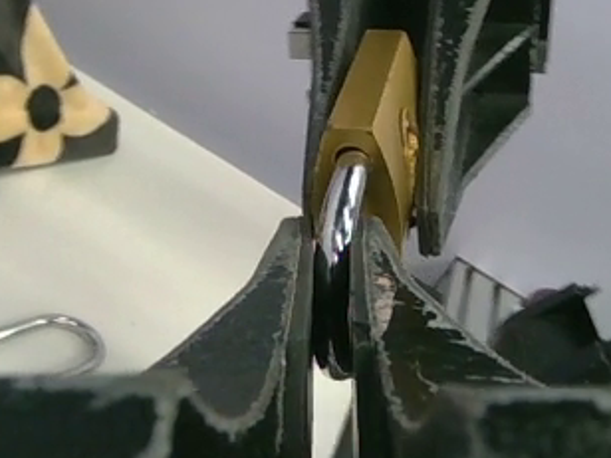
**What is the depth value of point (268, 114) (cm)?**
72.5 cm

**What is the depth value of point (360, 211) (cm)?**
13.9 cm

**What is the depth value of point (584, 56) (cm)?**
62.5 cm

